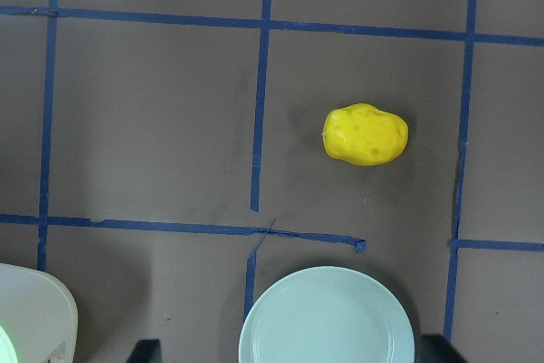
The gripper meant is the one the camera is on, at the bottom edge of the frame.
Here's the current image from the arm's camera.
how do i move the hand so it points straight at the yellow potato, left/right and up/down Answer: Go 0.096 m right and 0.091 m up.
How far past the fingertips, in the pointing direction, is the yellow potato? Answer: I'd say 0.285 m.
